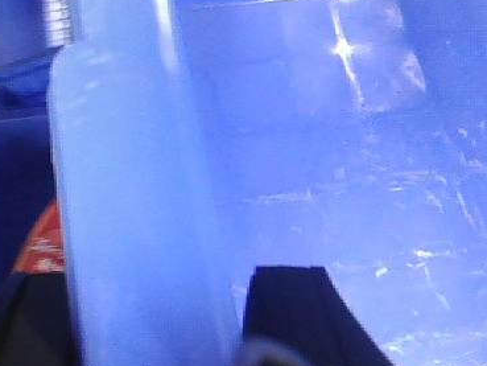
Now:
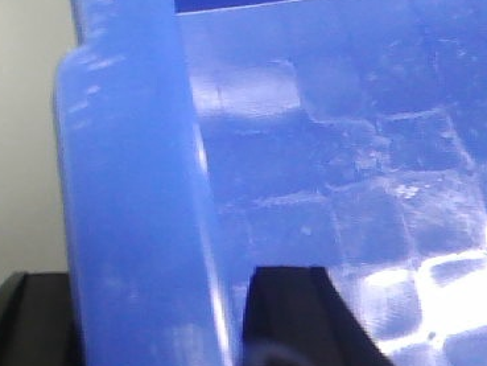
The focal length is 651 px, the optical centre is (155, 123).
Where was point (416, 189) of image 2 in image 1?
[405, 188]
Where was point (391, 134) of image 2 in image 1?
[381, 133]
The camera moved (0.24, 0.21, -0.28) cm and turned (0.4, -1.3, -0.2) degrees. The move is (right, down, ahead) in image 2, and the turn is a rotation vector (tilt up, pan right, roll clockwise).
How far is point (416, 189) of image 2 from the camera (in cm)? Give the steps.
Same point in image 1: (405, 188)
Lens distortion: small
Without the rotation = (405, 188) rotated by (-0.4, 1.3, 0.2) degrees = (422, 194)
Shift in x = 422 - 416 = 6 px, too small to triangulate
Depth ≈ 27.2 cm
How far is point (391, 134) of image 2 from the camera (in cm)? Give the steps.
Same point in image 1: (381, 133)
Lens distortion: small
Without the rotation = (381, 133) rotated by (-0.4, 1.3, 0.2) degrees = (398, 138)
Shift in x = 398 - 391 = 7 px, too small to triangulate
Depth ≈ 28.0 cm
